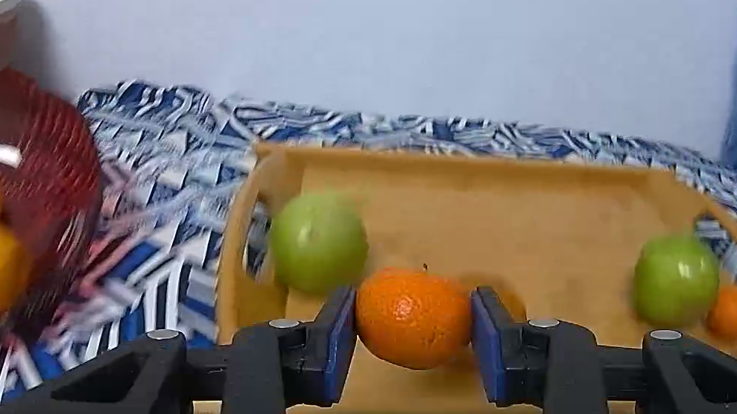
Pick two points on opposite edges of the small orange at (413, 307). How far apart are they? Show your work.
True size ≈ 2.5 cm
Edges: (407, 367), (418, 272)
Size in pixels = √((418 − 407)² + (367 − 272)²) = 96 px
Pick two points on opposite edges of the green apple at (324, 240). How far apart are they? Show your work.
True size ≈ 5.4 cm
Edges: (271, 255), (364, 230)
Size in pixels = √((364 − 271)² + (255 − 230)²) = 96 px
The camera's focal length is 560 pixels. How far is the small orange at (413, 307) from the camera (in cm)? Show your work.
Depth = focal length × true size ÷ size in pixels = 560 × 2.5 ÷ 96 = 14.6 cm
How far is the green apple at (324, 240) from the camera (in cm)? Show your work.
Depth = focal length × true size ÷ size in pixels = 560 × 5.4 ÷ 96 = 31.5 cm
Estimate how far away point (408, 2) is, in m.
0.608
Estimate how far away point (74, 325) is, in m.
0.275
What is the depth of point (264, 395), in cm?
7.6
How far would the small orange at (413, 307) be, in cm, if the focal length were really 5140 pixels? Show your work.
Depth = focal length × true size ÷ size in pixels = 5140 × 2.5 ÷ 96 = 133.9 cm
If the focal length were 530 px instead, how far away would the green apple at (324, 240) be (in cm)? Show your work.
Depth = focal length × true size ÷ size in pixels = 530 × 5.4 ÷ 96 = 29.8 cm
